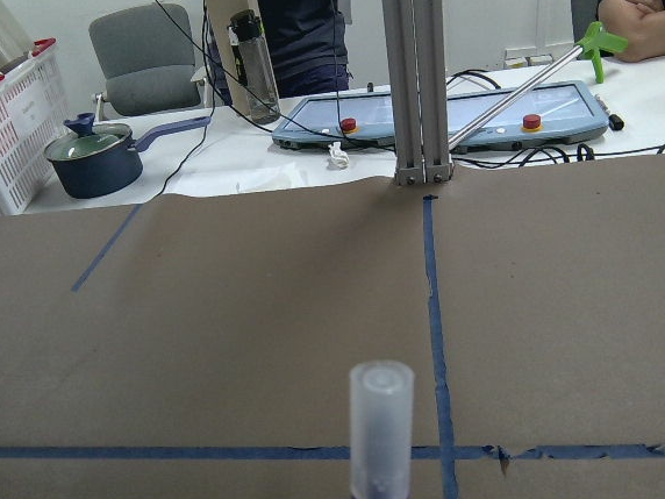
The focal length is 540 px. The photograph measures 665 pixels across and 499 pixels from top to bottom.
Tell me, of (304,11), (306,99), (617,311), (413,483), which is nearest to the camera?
(413,483)

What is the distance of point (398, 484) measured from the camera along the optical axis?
0.143m

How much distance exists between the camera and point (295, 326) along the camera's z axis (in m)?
0.495

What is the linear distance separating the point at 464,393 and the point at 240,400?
0.578 ft

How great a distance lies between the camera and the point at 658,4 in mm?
1177

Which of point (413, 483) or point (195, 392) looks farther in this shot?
point (195, 392)

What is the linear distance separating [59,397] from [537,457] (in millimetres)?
391

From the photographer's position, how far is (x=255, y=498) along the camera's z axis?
36.1 centimetres

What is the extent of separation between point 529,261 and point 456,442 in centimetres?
21.7

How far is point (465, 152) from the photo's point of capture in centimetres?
93.4

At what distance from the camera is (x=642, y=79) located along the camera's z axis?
1.080 m

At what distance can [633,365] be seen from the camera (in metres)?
0.399

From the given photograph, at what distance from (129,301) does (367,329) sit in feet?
0.865

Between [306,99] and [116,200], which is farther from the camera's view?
[306,99]

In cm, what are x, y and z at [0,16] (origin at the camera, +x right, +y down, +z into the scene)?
(-69.3, -48.6, 111.5)

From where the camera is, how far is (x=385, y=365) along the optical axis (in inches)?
17.29

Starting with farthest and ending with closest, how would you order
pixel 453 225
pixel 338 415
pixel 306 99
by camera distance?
pixel 306 99, pixel 453 225, pixel 338 415

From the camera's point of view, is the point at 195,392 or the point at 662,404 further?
the point at 195,392

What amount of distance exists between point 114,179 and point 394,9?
0.702 metres

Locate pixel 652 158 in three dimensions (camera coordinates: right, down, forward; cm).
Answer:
(37.8, -10.7, 63.4)

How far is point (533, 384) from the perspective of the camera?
401 mm

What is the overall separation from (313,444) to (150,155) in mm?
943

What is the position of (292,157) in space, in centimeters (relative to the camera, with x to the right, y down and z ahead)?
(-7.8, -17.9, 104.5)
